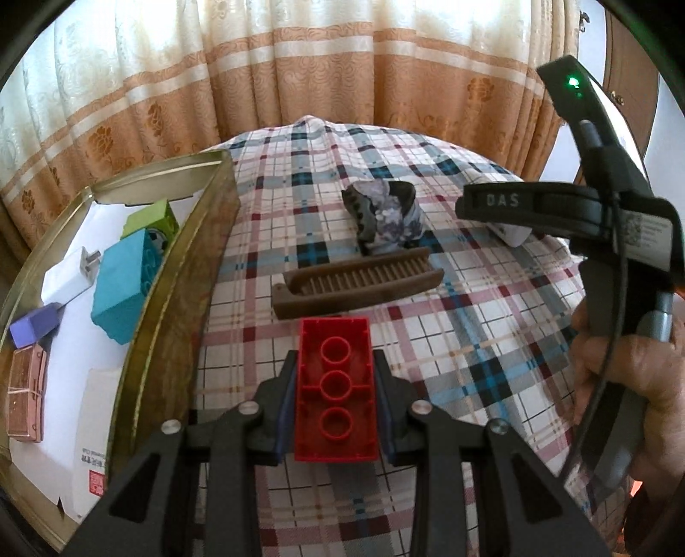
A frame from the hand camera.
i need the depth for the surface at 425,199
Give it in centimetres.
21.4 cm
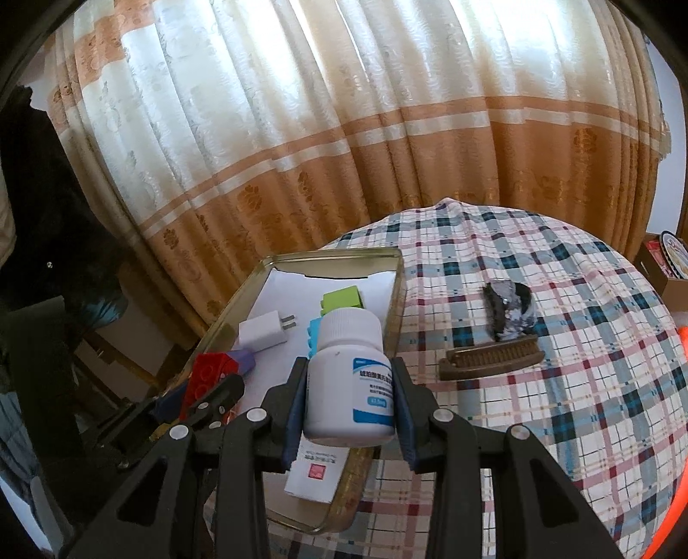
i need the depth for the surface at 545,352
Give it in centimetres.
19.1 cm
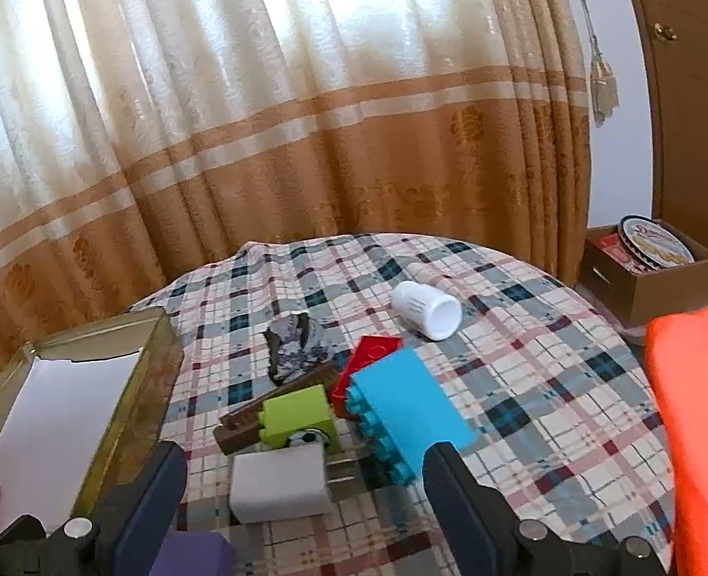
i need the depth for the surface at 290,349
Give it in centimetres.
27.7 cm
